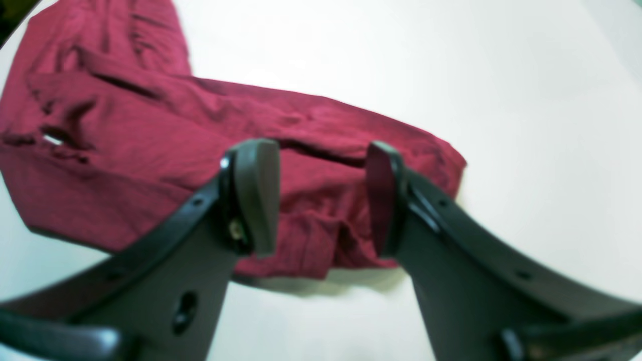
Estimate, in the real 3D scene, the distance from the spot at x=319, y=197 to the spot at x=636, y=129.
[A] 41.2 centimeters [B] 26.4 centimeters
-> B
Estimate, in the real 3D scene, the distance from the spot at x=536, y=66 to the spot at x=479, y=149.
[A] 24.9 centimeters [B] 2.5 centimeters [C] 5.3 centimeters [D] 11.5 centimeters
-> D
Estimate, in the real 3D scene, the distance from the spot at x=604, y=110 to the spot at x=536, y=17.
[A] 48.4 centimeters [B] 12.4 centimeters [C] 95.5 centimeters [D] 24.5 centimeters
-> B
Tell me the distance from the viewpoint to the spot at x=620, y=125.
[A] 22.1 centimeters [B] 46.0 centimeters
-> A
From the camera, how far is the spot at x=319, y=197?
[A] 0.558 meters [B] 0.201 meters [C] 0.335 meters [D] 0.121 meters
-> B
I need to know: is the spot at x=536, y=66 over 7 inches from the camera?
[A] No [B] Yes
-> B
